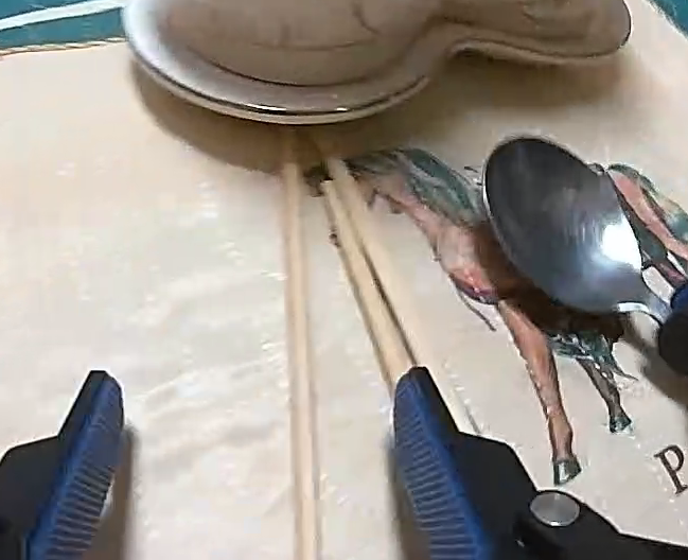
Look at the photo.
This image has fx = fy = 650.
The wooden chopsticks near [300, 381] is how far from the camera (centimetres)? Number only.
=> 14.7
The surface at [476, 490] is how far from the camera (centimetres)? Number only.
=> 8.9
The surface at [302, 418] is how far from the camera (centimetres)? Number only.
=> 14.2
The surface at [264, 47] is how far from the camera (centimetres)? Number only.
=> 16.2
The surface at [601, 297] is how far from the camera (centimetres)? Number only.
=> 16.0
